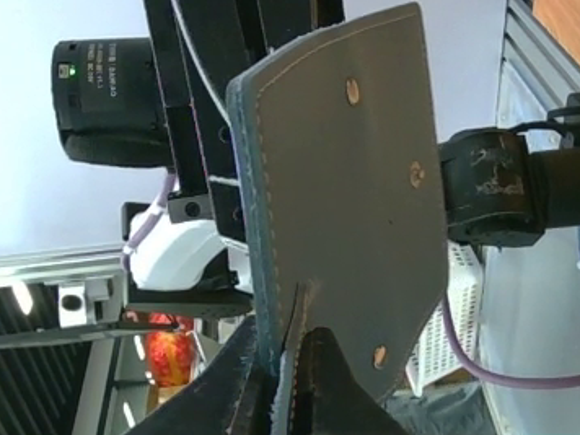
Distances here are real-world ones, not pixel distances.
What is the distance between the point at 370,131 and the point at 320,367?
0.246 ft

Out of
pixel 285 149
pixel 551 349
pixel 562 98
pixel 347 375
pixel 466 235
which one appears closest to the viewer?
pixel 347 375

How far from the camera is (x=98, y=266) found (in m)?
0.95

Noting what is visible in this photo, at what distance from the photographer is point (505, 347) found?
0.91 meters

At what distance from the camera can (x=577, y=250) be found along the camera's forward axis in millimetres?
645

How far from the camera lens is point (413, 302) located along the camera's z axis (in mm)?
191

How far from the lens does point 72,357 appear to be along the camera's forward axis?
4.90 metres

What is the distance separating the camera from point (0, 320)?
3.85m

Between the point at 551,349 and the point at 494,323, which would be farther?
the point at 494,323

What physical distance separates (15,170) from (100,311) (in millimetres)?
217

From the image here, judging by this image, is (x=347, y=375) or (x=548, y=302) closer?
(x=347, y=375)

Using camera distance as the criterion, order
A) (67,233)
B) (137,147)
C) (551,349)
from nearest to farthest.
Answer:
(137,147) → (551,349) → (67,233)

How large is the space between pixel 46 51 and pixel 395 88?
68.7cm

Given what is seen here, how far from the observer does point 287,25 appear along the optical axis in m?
0.24

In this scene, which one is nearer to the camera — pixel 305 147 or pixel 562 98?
pixel 305 147

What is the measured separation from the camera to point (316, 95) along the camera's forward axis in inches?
5.67

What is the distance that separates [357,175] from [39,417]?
4631 millimetres

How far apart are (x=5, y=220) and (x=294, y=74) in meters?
0.86

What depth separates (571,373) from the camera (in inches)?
26.94

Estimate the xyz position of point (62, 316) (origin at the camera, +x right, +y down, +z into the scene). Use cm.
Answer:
(-30.2, 13.3, 94.1)

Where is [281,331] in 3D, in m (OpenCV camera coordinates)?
(-0.001, 0.020, 0.124)

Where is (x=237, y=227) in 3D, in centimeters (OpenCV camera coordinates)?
(-1.9, 0.4, 26.2)

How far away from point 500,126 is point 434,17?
159 millimetres
